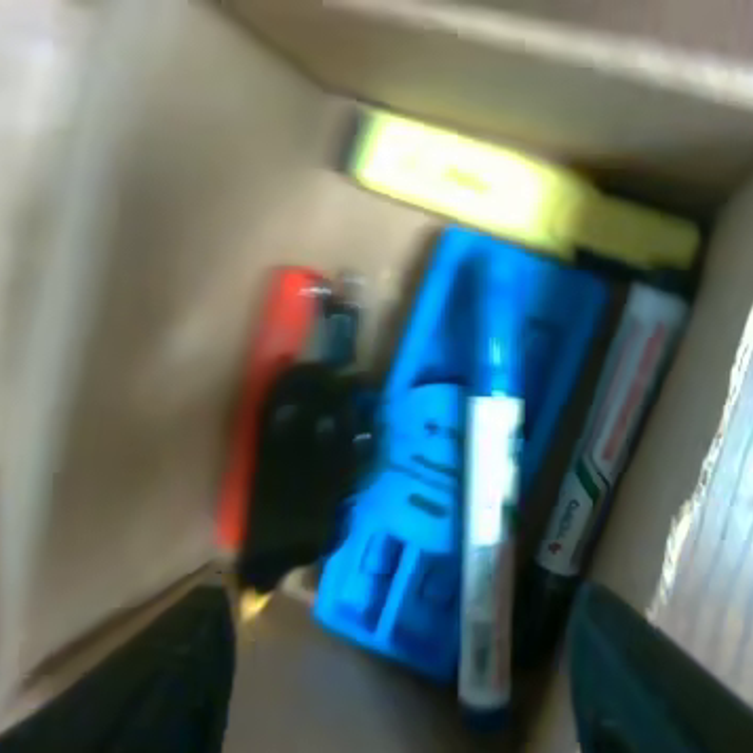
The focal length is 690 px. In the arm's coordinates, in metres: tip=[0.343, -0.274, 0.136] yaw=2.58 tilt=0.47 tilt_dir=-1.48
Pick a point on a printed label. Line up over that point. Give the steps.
Printed label: pixel (612, 431)
Spot straight below the gripper: (500, 468)
Offset right in the image ≈ 0.031 m
Offset up in the image ≈ 0.010 m
Image right, in the arm's axes = (cos(yaw), sin(yaw)) = (cos(2.58), sin(2.58)) = (-0.846, 0.533)
Image up, in the arm's axes = (-sin(yaw), cos(yaw)) = (-0.533, -0.846)
Move = offset right × image right + offset up × image up = 0.031 × (-0.846, 0.533) + 0.010 × (-0.533, -0.846) = (-0.032, 0.008) m
New position = tip + move = (0.343, -0.274) + (-0.032, 0.008) = (0.311, -0.266) m
Distance to move = √((-0.032)² + 0.008²) = 0.033 m
Lined up before moving (within 0.02 m)? 0.033 ≥ 0.02, so no
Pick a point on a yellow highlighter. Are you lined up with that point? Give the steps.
Yellow highlighter: pixel (498, 180)
Spot straight below the gripper: (500, 468)
Offset right in the image ≈ -0.005 m
Offset up in the image ≈ 0.085 m
Image right, in the arm's axes = (cos(yaw), sin(yaw)) = (cos(2.58), sin(2.58)) = (-0.846, 0.533)
Image up, in the arm's axes = (-sin(yaw), cos(yaw)) = (-0.533, -0.846)
Move = offset right × image right + offset up × image up = -0.005 × (-0.846, 0.533) + 0.085 × (-0.533, -0.846) = (-0.041, -0.075) m
New position = tip + move = (0.343, -0.274) + (-0.041, -0.075) = (0.302, -0.349) m
Distance to move = √((-0.041)² + (-0.075)²) = 0.085 m
Lined up (within 0.02 m)? 0.085 ≥ 0.02, so no
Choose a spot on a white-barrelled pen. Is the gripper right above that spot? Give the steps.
White-barrelled pen: pixel (490, 536)
Spot straight below the gripper: (500, 468)
Offset right in the image ≈ -0.002 m
Offset up in the image ≈ -0.021 m
Image right, in the arm's axes = (cos(yaw), sin(yaw)) = (cos(2.58), sin(2.58)) = (-0.846, 0.533)
Image up, in the arm's axes = (-sin(yaw), cos(yaw)) = (-0.533, -0.846)
Move = offset right × image right + offset up × image up = -0.002 × (-0.846, 0.533) + (-0.021) × (-0.533, -0.846) = (0.013, 0.017) m
New position = tip + move = (0.343, -0.274) + (0.013, 0.017) = (0.356, -0.257) m
Distance to move = √(0.013² + 0.017²) = 0.021 m
Lined up (within 0.02 m)? 0.021 ≥ 0.02, so no
